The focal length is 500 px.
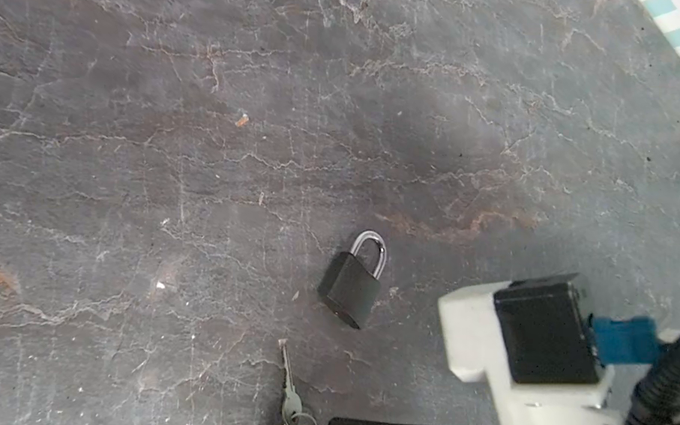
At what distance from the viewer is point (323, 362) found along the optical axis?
11.45 inches

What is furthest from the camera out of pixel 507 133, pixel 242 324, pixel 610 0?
pixel 610 0

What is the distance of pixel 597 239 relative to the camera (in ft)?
1.68

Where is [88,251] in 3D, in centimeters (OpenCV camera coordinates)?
(-10.9, 1.6, 20.0)

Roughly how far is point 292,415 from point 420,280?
0.403 ft

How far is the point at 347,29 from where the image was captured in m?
0.31

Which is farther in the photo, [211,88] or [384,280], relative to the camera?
[384,280]

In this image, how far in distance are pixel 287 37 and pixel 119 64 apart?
0.335ft

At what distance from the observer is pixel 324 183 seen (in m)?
0.30

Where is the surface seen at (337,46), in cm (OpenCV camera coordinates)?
(-0.4, -9.3, 30.7)

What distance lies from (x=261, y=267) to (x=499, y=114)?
0.789ft

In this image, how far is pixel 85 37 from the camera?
201 millimetres

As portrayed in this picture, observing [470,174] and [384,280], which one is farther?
[470,174]

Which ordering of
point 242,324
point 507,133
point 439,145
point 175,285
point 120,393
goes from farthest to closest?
point 507,133
point 439,145
point 242,324
point 175,285
point 120,393

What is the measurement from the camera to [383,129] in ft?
1.09

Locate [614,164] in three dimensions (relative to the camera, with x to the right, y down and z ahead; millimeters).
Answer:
(241, -43, 542)

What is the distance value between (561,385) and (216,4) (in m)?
0.21

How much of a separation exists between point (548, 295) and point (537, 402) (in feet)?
0.12

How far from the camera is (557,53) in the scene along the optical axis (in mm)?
481

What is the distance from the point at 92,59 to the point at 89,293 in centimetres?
9.8

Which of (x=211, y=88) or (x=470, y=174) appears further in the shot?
(x=470, y=174)

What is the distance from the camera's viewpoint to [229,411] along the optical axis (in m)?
0.25

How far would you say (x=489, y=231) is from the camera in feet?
1.32
